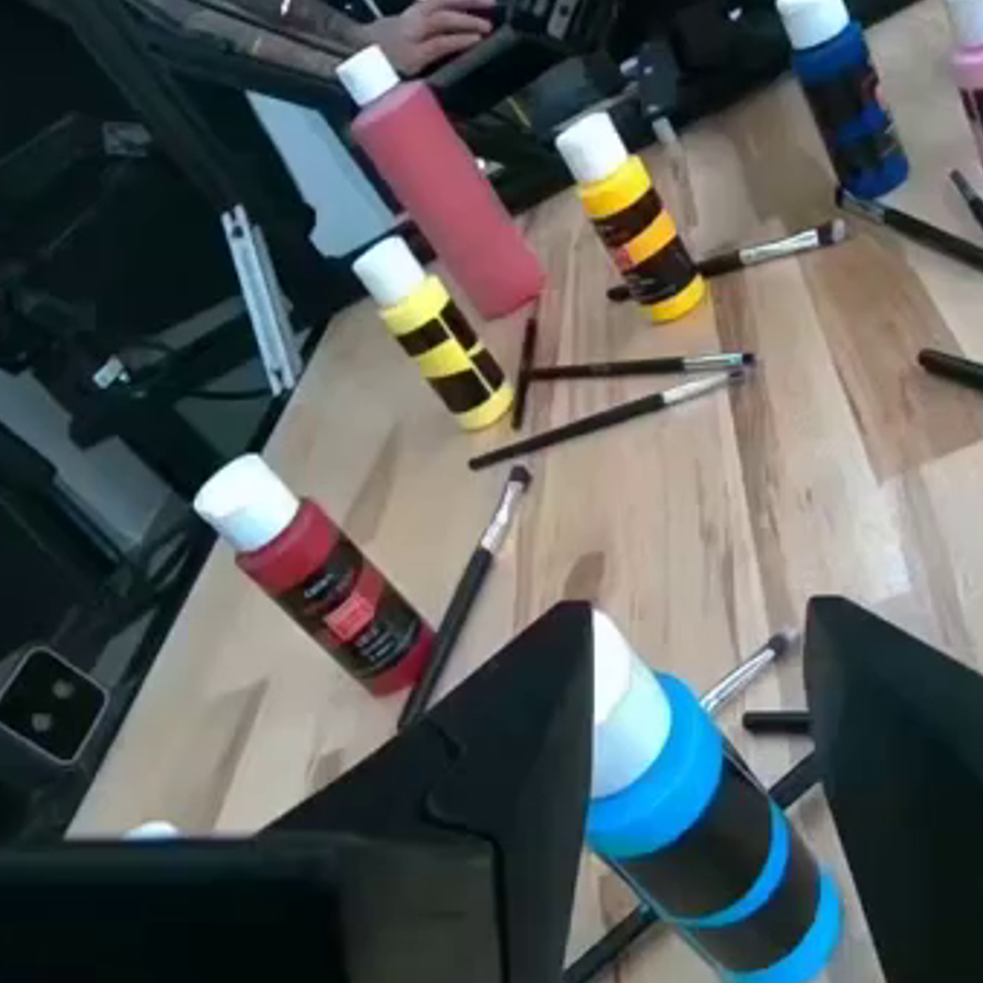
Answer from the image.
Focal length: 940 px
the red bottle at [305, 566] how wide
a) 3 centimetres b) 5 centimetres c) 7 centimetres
a)
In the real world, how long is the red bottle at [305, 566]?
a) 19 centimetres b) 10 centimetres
b)
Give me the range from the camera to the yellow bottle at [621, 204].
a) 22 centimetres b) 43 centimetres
b)
